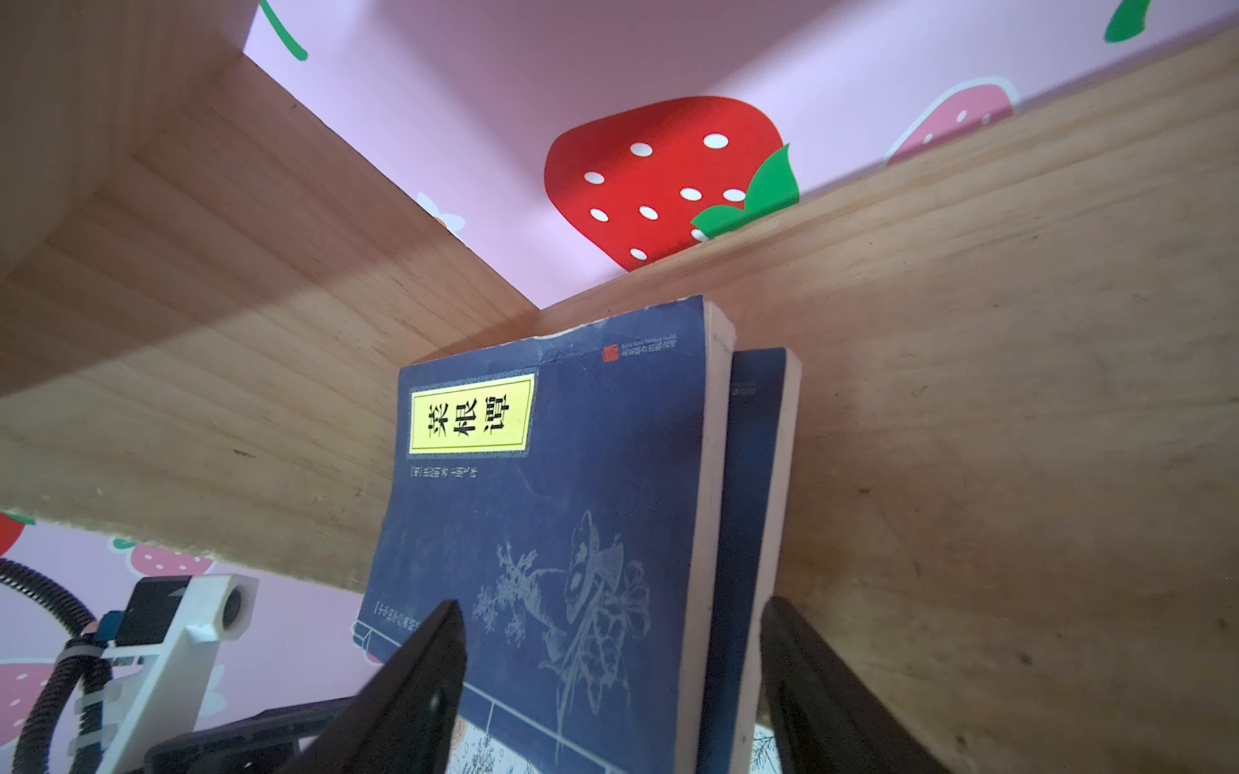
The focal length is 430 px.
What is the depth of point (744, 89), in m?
0.253
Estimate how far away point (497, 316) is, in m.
0.306
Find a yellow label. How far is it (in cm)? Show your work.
Position in the image: (466, 417)
Edge pixels: (470, 384), (473, 452)
Size in pixels = √((473 - 470)² + (452 - 384)²) = 68 px
Real size ≈ 2.8 cm
Depth = focal length · real size / size in pixels = 430 · 2.8 / 68 = 17.7 cm
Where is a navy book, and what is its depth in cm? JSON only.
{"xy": [763, 404], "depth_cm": 12.6}
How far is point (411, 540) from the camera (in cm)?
19.2
